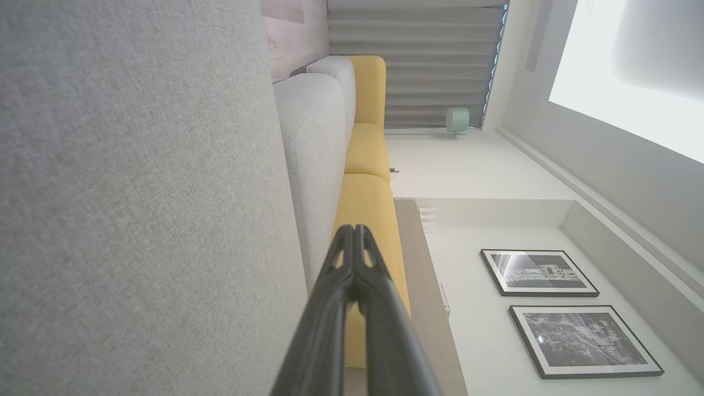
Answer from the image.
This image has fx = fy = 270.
Compute the depth of the spot at (606, 326) in camera coordinates.
[A] 145 cm
[B] 89 cm
=> [A] 145 cm
Estimate how far from the lens the spot at (418, 318) is.
[A] 63 cm
[B] 33 cm
[C] 120 cm
=> [C] 120 cm
I'd like the distance from the camera to the spot at (508, 16).
[A] 302 cm
[B] 651 cm
=> [A] 302 cm
Is the spot at (80, 160) farther from the camera than the spot at (623, 330), or is it the other way around?
[A] the spot at (80, 160)
[B] the spot at (623, 330)
=> [B] the spot at (623, 330)
Depth reading at the spot at (409, 143)?
[A] 230 cm
[B] 334 cm
=> [B] 334 cm
What's the distance between the spot at (606, 326) and the spot at (409, 143)?
[A] 251 cm
[B] 159 cm
=> [A] 251 cm
Estimate depth: the spot at (130, 126).
[A] 14 cm
[B] 25 cm
[C] 8 cm
=> [A] 14 cm
Measure the spot at (418, 318) to the spot at (80, 160), straight line.
[A] 127 cm
[B] 251 cm
=> [A] 127 cm
